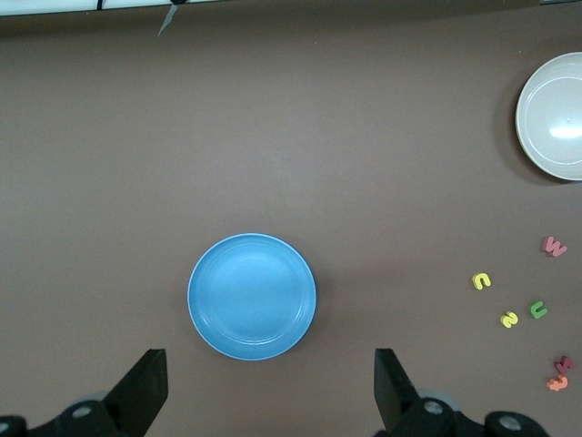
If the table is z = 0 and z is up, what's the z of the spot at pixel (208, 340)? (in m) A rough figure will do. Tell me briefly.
It's 0.02 m up.
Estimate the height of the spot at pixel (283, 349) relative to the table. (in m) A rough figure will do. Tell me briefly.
It's 0.02 m up.
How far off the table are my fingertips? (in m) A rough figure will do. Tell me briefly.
The tips are 0.40 m up.
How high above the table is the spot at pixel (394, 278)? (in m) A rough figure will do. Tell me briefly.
Its height is 0.00 m.
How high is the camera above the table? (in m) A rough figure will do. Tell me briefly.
The camera is at 0.56 m.
